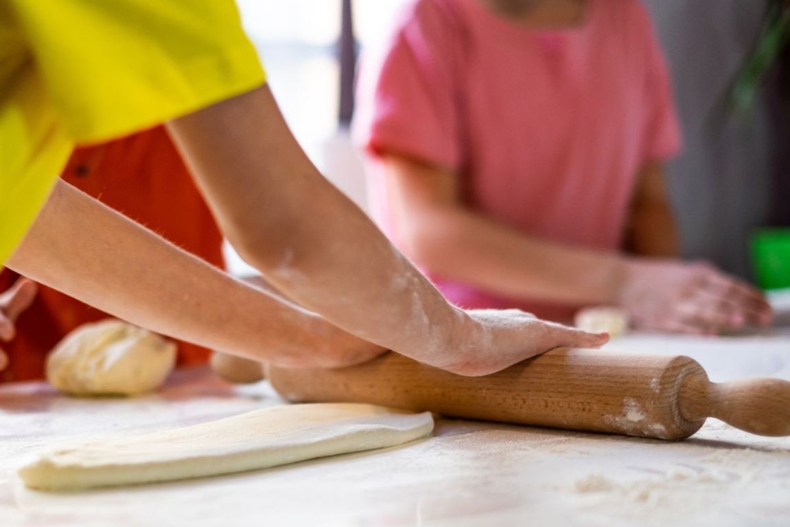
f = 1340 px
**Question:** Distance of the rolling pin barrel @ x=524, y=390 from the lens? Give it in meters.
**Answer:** about 0.693 meters

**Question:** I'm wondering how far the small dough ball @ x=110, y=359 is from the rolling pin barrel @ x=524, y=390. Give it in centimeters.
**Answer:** about 29.6 centimeters

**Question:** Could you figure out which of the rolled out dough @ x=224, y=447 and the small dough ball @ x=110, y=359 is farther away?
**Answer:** the small dough ball

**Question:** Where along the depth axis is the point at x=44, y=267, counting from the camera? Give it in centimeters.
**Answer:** about 65.4 centimeters

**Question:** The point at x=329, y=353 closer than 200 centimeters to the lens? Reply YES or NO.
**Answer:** YES

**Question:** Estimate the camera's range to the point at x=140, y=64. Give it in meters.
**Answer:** about 0.497 meters

